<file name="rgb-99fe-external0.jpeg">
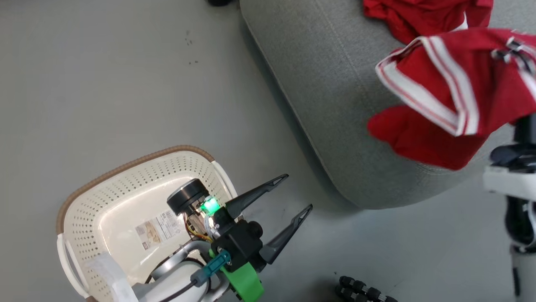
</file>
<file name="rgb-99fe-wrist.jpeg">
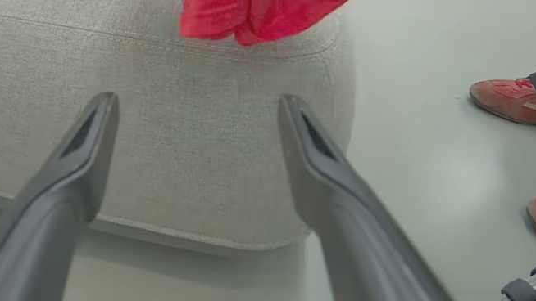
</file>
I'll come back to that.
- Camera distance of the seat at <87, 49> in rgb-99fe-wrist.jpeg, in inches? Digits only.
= 12.2
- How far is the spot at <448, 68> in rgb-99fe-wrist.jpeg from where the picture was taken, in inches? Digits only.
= 39.8
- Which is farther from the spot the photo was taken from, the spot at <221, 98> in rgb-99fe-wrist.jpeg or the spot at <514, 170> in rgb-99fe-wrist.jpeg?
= spot at <514, 170> in rgb-99fe-wrist.jpeg
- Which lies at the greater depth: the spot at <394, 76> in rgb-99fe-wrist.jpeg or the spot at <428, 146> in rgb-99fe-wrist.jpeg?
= spot at <394, 76> in rgb-99fe-wrist.jpeg
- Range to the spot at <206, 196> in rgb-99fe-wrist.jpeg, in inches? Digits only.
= 15.3
